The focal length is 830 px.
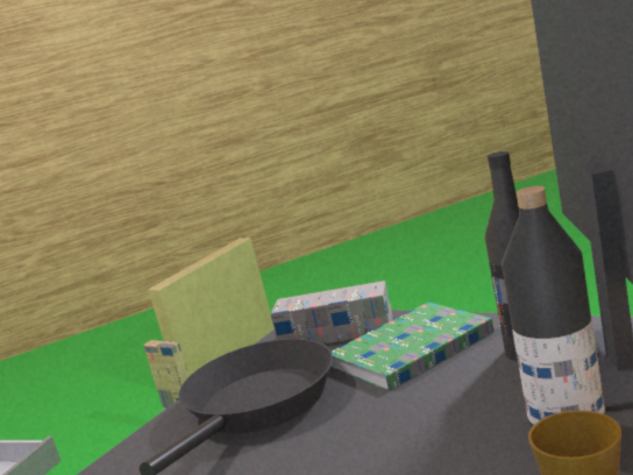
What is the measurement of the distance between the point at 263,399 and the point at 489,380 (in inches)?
13.47

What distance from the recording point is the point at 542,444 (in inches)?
33.91

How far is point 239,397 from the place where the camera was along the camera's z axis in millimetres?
1284

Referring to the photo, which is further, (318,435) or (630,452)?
(318,435)

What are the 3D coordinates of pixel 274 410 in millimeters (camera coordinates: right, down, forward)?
(-59, 241, 1151)

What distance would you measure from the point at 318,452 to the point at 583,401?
1.162 ft

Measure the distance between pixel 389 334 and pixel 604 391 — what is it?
386 mm

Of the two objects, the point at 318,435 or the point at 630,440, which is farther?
the point at 318,435

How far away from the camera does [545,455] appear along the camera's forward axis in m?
0.805

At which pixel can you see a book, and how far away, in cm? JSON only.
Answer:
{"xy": [410, 345], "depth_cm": 127.4}

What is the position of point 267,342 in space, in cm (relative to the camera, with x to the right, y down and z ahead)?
(-8.2, 17.4, 136.5)

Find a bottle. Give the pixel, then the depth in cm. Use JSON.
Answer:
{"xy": [550, 313], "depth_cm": 88.2}

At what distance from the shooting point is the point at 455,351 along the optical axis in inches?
49.76

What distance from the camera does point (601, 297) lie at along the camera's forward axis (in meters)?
1.094

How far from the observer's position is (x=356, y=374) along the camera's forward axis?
1265 mm

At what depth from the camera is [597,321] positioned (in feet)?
4.120

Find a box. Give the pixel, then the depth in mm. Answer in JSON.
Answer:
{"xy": [333, 313], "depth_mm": 1398}

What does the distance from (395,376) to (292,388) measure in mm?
170

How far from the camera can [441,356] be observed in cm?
124.9

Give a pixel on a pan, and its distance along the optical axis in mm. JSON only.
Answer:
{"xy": [248, 389], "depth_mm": 1304}
